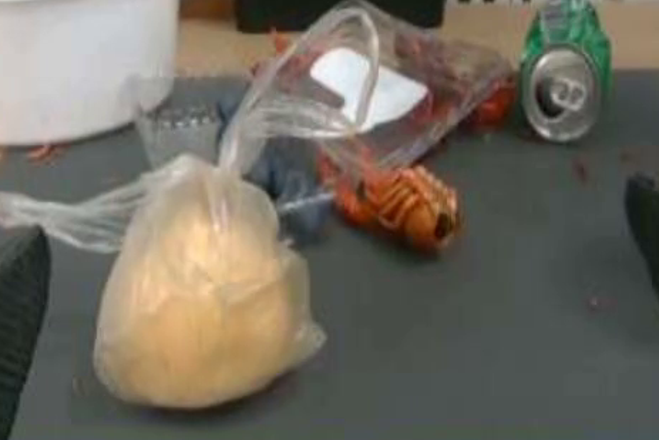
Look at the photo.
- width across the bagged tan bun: 7.9 cm
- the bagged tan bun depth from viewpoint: 26.4 cm
